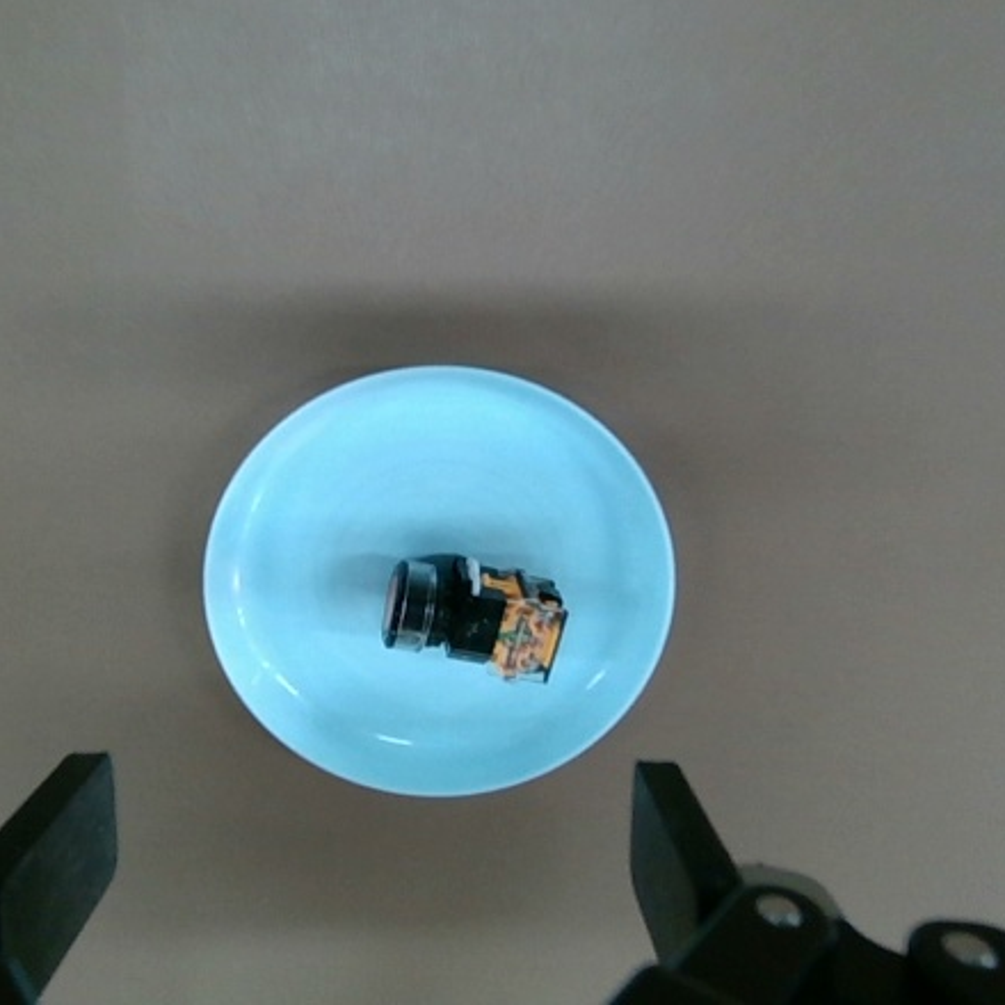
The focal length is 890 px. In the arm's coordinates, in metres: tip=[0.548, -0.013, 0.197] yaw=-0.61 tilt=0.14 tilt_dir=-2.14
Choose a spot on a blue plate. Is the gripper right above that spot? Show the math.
Blue plate: pixel (437, 457)
Spot straight below the gripper: (403, 489)
Error right in the image ≈ 0.013 m
Error up in the image ≈ 0.013 m
Image right, in the arm's axes = (cos(yaw), sin(yaw)) = (cos(-0.61), sin(-0.61)) = (0.820, -0.573)
Image up, in the arm's axes = (-sin(yaw), cos(yaw)) = (0.573, 0.820)
Move = error right * image right + error up * image up = 0.013 * (0.820, -0.573) + 0.013 * (0.573, 0.820) = (0.018, 0.003) m
Goal = tip + move = (0.548, -0.013) + (0.018, 0.003) = (0.566, -0.010) m
Distance to move = sqrt(0.018^2 + 0.003^2) = 0.018 m
Lined up (within 0.02 m)? 0.018 < 0.02, so yes
